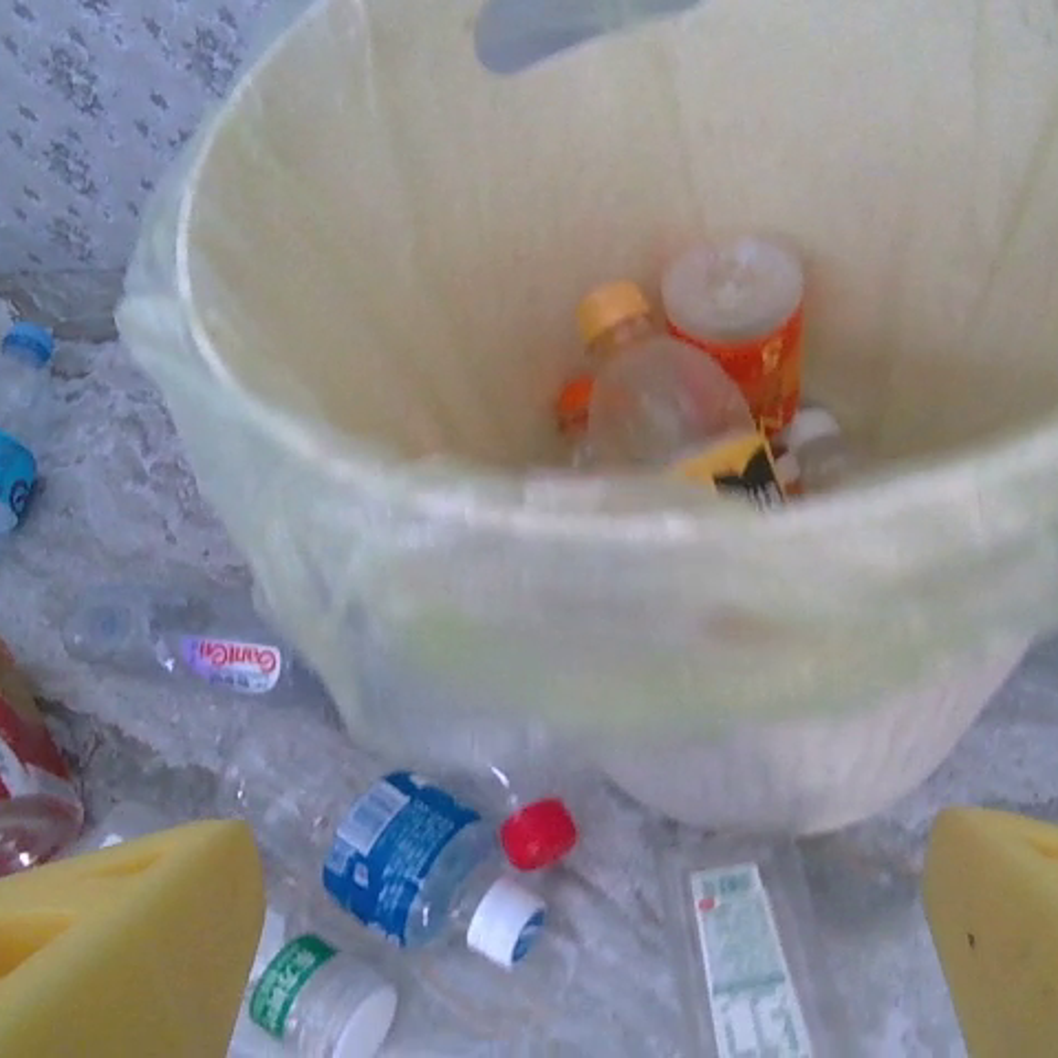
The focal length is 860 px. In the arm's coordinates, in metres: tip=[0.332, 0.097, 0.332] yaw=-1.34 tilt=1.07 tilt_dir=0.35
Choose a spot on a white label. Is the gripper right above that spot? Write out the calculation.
White label: at (759, 1023)
Spot straight below the gripper: (744, 1042)
Error right in the picture ≈ 0.005 m
Error up in the picture ≈ 0.006 m
Picture right, in the arm's axes = (cos(yaw), sin(yaw)) = (cos(-1.34), sin(-1.34)) = (0.229, -0.973)
Picture up, in the arm's axes = (-sin(yaw), cos(yaw)) = (0.973, 0.229)
Move = error right × picture right + error up × picture up = 0.005 × (0.229, -0.973) + 0.006 × (0.973, 0.229) = (0.007, -0.003) m
Goal = tip + move = (0.332, 0.097) + (0.007, -0.003) = (0.339, 0.094) m
Distance to move = √(0.007² + (-0.003)²) = 0.008 m
Lined up (within 0.02 m)? 0.008 < 0.02, so yes
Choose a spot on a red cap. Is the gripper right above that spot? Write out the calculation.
Red cap: at (538, 832)
Spot straight below the gripper: (744, 1042)
Error right in the picture ≈ -0.078 m
Error up in the picture ≈ 0.082 m
Picture right, in the arm's axes = (cos(yaw), sin(yaw)) = (cos(-1.34), sin(-1.34)) = (0.229, -0.973)
Picture up, in the arm's axes = (-sin(yaw), cos(yaw)) = (0.973, 0.229)
Move = error right × picture right + error up × picture up = -0.078 × (0.229, -0.973) + 0.082 × (0.973, 0.229) = (0.062, 0.095) m
Goal = tip + move = (0.332, 0.097) + (0.062, 0.095) = (0.394, 0.192) m
Distance to move = √(0.062² + 0.095²) = 0.113 m
Lined up (within 0.02 m)? 0.113 ≥ 0.02, so no
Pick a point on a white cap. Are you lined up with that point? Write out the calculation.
White cap: at (503, 926)
Spot straight below the gripper: (744, 1042)
Error right in the picture ≈ -0.093 m
Error up in the picture ≈ 0.045 m
Picture right, in the arm's axes = (cos(yaw), sin(yaw)) = (cos(-1.34), sin(-1.34)) = (0.229, -0.973)
Picture up, in the arm's axes = (-sin(yaw), cos(yaw)) = (0.973, 0.229)
Move = error right × picture right + error up × picture up = -0.093 × (0.229, -0.973) + 0.045 × (0.973, 0.229) = (0.022, 0.101) m
Goal = tip + move = (0.332, 0.097) + (0.022, 0.101) = (0.354, 0.198) m
Distance to move = √(0.022² + 0.101²) = 0.103 m
Lined up (within 0.02 m)? 0.103 ≥ 0.02, so no
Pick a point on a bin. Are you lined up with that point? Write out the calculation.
Bin: at (1028, 192)
Spot straight below the gripper: (744, 1042)
Error right in the picture ≈ 0.131 m
Error up in the picture ≈ 0.231 m
Picture right, in the arm's axes = (cos(yaw), sin(yaw)) = (cos(-1.34), sin(-1.34)) = (0.229, -0.973)
Picture up, in the arm's axes = (-sin(yaw), cos(yaw)) = (0.973, 0.229)
Move = error right × picture right + error up × picture up = 0.131 × (0.229, -0.973) + 0.231 × (0.973, 0.229) = (0.255, -0.075) m
Goal = tip + move = (0.332, 0.097) + (0.255, -0.075) = (0.587, 0.022) m
Distance to move = √(0.255² + (-0.075)²) = 0.266 m
Lined up (within 0.02 m)? 0.266 ≥ 0.02, so no
